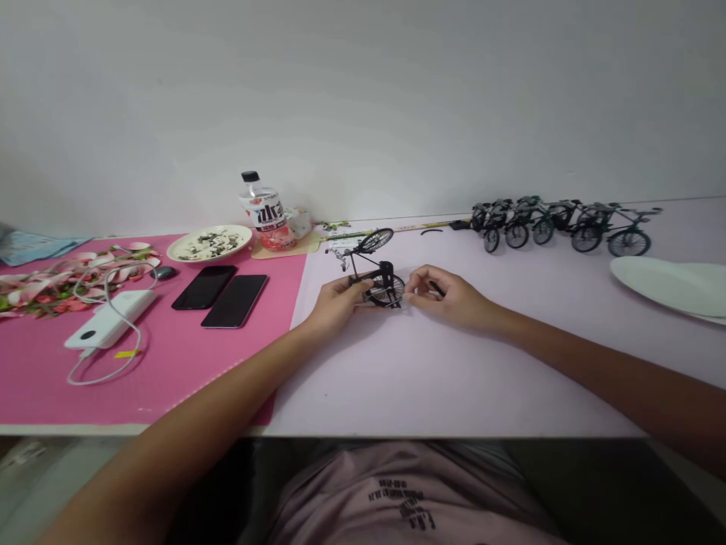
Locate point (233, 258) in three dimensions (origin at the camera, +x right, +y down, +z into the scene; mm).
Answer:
(-319, -47, 563)

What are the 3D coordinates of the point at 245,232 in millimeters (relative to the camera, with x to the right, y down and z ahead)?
(-329, -147, 641)

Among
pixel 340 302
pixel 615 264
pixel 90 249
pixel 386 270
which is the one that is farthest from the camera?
pixel 90 249

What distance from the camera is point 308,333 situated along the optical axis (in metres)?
0.299

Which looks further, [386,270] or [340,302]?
[386,270]

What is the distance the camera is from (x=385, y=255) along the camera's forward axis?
548 millimetres

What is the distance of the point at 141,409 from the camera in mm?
282

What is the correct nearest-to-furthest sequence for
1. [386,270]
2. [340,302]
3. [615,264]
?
[340,302] < [386,270] < [615,264]

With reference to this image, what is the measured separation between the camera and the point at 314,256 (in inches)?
21.61

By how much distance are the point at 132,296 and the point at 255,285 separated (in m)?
0.235

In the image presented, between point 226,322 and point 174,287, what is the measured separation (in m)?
0.203

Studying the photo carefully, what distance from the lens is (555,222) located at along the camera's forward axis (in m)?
0.573

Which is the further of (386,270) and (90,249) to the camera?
(90,249)

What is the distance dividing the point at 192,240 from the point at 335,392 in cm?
58.6

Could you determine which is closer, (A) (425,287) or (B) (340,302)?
(B) (340,302)

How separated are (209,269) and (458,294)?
530 millimetres

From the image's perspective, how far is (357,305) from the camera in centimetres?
37.2

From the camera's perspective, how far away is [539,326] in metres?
0.298

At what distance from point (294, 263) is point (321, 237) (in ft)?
0.438

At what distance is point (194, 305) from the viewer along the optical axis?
0.435 m

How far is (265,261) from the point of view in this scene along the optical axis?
1.797 feet

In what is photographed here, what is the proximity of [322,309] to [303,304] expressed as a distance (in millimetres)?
129

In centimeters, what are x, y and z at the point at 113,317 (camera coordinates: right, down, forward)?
(-44.0, 10.6, 38.3)
